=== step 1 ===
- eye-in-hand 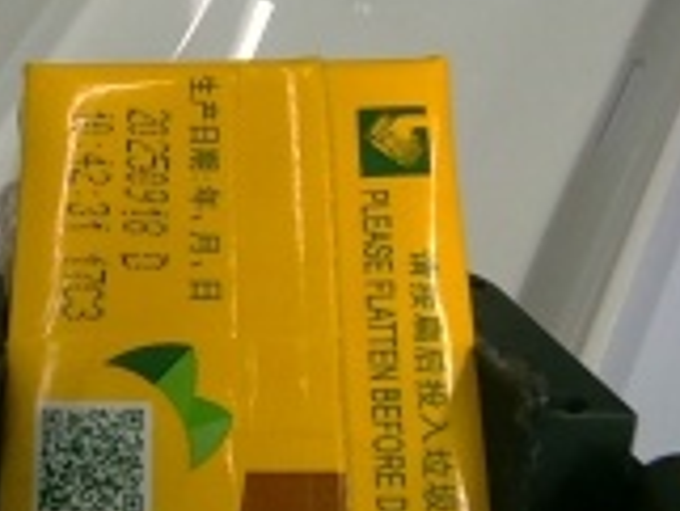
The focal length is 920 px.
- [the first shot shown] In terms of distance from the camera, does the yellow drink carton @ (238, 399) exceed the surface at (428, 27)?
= no
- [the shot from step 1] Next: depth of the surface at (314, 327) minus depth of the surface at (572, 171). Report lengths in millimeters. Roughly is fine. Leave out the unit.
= -215
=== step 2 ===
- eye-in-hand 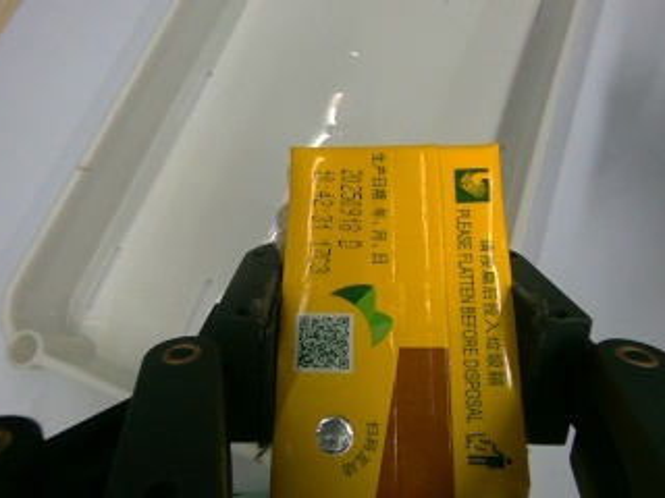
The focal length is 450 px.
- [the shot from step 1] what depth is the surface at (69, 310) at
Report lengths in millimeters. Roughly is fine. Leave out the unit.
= 81
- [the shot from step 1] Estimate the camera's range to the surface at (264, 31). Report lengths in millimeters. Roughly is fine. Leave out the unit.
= 313
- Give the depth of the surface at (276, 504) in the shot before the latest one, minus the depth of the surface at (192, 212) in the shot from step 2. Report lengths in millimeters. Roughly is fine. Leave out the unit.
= -164
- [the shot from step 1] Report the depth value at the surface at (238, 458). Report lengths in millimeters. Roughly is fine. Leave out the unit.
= 80
